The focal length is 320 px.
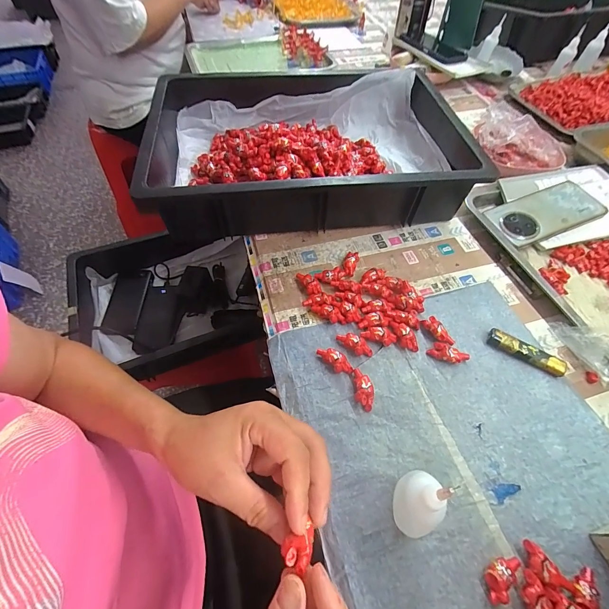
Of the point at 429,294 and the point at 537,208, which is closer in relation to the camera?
the point at 429,294

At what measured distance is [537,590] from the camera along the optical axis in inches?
9.49

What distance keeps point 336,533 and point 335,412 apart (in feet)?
0.324

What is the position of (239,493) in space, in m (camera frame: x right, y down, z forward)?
(-0.044, 0.126, 0.215)

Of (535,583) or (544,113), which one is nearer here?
(535,583)

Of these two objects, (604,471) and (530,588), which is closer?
(530,588)

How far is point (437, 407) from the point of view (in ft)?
1.082

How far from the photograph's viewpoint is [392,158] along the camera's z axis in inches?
21.27

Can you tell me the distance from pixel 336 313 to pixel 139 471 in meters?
0.247

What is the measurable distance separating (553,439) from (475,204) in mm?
343

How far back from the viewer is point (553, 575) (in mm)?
247

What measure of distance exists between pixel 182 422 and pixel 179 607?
0.187 meters

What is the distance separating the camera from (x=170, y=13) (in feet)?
3.521

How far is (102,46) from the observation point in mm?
925

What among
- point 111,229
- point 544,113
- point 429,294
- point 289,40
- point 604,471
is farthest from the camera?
point 111,229

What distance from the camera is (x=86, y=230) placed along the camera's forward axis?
57.67 inches

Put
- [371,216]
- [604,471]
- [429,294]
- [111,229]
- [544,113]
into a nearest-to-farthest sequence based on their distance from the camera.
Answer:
[604,471]
[429,294]
[371,216]
[544,113]
[111,229]

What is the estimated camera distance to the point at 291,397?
1.096 ft

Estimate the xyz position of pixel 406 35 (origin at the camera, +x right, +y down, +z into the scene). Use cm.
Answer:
(24.6, -65.0, 77.8)

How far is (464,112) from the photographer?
0.668 meters

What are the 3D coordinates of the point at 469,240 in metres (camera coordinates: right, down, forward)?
(0.238, -0.093, 0.466)

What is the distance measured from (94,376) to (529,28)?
1.076 meters

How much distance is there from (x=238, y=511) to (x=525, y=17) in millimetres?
1065
